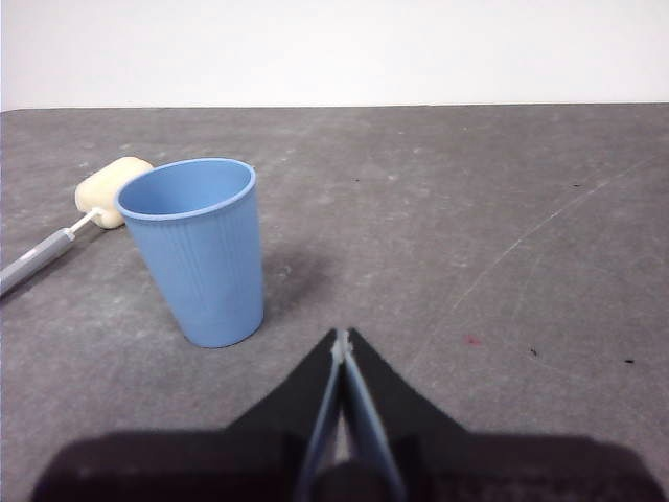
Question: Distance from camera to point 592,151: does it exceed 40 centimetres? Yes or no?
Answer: yes

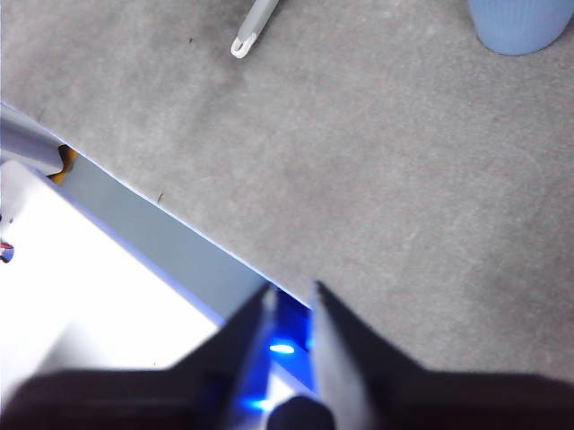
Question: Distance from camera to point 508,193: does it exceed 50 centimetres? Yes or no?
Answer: no

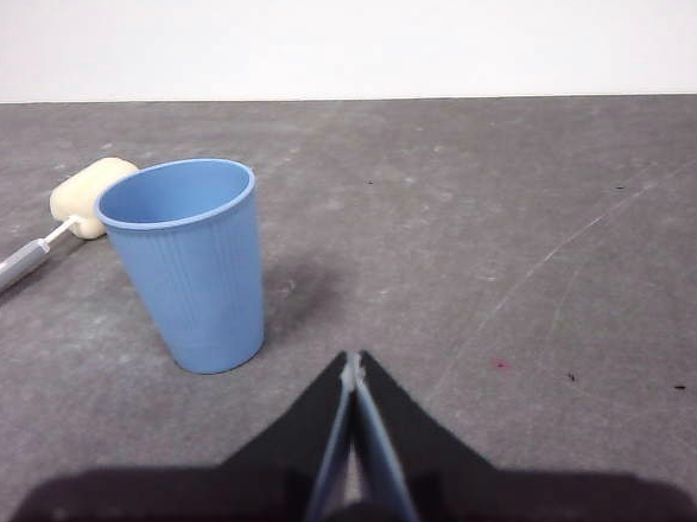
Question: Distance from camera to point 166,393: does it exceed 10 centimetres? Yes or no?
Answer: yes

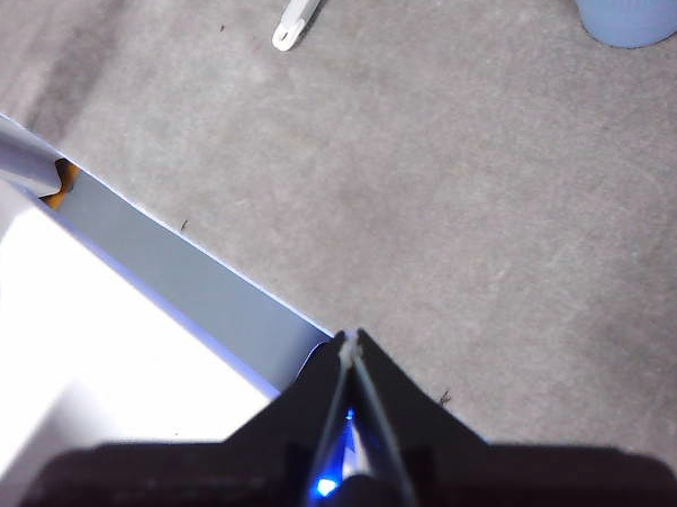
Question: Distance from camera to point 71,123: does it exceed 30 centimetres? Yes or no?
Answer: yes

